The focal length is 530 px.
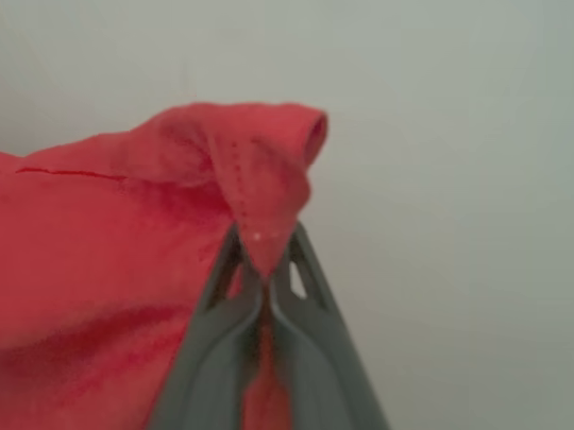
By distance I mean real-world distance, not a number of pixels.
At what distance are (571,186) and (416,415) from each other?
0.505 ft

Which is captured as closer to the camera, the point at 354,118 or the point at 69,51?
the point at 354,118

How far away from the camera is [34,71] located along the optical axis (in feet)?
0.916

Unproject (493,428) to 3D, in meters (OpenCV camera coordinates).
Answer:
(0.109, 0.113, 0.284)

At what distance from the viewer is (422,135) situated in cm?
22.7

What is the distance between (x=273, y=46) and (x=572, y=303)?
176 millimetres

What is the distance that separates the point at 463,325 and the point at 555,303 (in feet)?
0.139

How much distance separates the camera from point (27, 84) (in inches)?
11.20

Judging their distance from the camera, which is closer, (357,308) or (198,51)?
(198,51)

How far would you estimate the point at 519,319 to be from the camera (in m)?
0.250

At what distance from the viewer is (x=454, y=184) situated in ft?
0.760

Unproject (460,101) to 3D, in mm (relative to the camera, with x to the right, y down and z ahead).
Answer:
(71, -47, 217)

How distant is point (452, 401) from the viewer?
0.933 feet

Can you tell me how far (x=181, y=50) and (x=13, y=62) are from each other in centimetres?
10.9

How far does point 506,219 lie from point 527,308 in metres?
0.047

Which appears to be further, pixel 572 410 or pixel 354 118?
pixel 572 410

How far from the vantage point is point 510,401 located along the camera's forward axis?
0.272 metres

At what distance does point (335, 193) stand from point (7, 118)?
200 mm

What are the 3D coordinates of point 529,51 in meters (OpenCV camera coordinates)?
(0.093, -0.063, 0.201)

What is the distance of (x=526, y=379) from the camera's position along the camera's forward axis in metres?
0.263

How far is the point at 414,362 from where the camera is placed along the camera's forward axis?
0.923 feet
